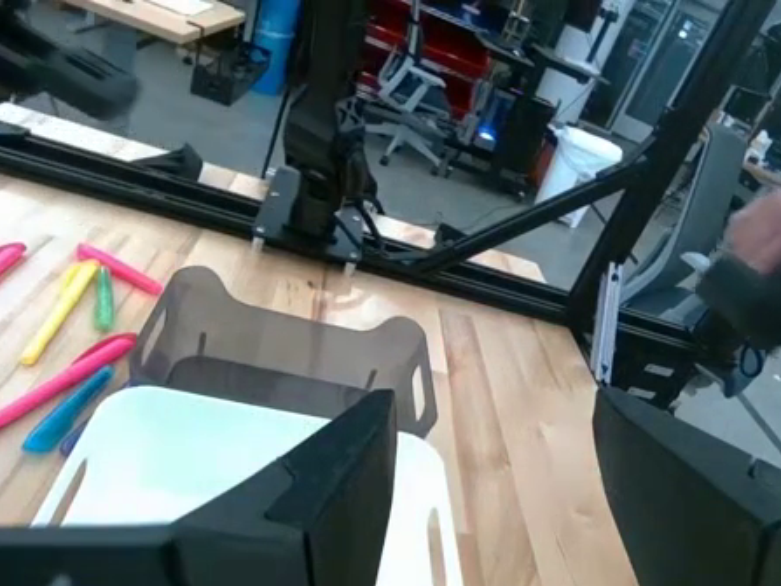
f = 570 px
Sharing only one half of the picture, left or right, which half would mostly leave out the white tray located at (x=173, y=445)?
Right
Of the two sideways gaps around the blue marker located at (x=56, y=422), is the gap to the left border the larger one?
No
After a vertical flip of this frame, where would the white tray located at (x=173, y=445) appear: left or right?
Left
